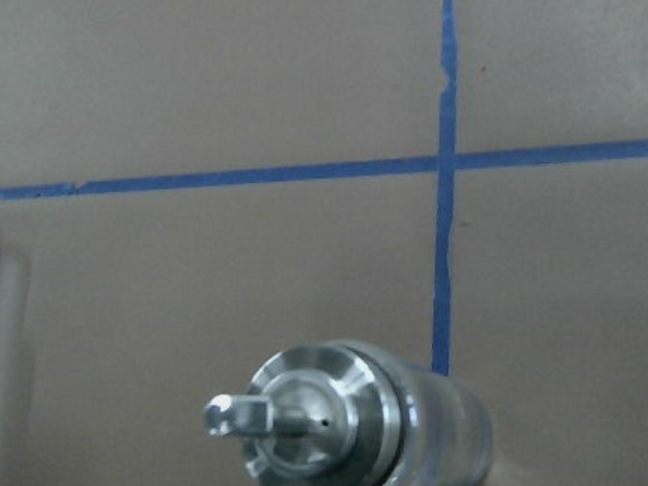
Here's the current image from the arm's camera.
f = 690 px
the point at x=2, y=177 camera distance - 52 centimetres
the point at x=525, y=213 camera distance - 38 centimetres
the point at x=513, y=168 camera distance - 38 centimetres
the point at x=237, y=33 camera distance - 48 centimetres
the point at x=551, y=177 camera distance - 38 centimetres
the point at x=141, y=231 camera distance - 46 centimetres
